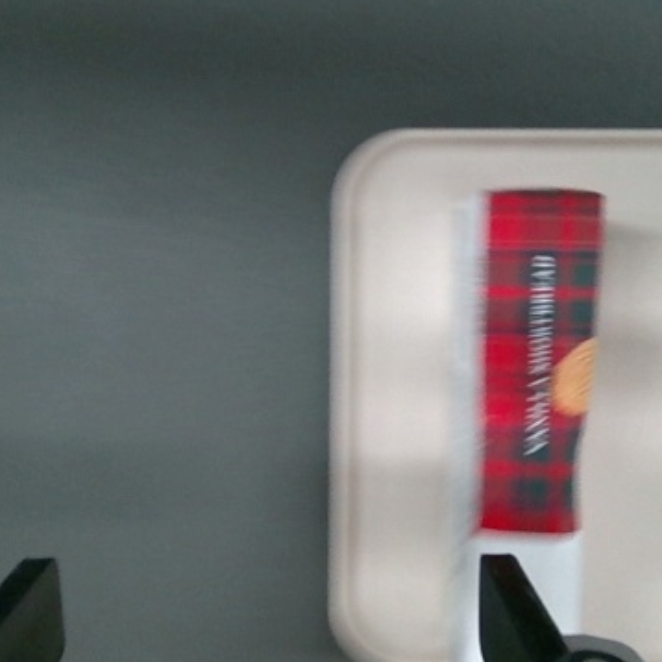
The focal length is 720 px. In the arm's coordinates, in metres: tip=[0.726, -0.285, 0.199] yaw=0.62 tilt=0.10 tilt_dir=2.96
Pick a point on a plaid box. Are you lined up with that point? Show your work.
Plaid box: at (540, 370)
Where the gripper would land: (317, 399)
Error right in the image: about 0.084 m
Error up in the image: about 0.030 m
Image right, in the arm's axes = (cos(yaw), sin(yaw)) = (cos(0.62), sin(0.62)) = (0.814, 0.581)
Image up, in the arm's axes = (-sin(yaw), cos(yaw)) = (-0.581, 0.814)
Move = error right * image right + error up * image up = 0.084 * (0.814, 0.581) + 0.030 * (-0.581, 0.814) = (0.051, 0.073) m
New position = tip + move = (0.726, -0.285) + (0.051, 0.073) = (0.777, -0.212) m
Distance to move = sqrt(0.051^2 + 0.073^2) = 0.089 m
Lined up (within 0.02 m)? 0.089 >= 0.02, so no
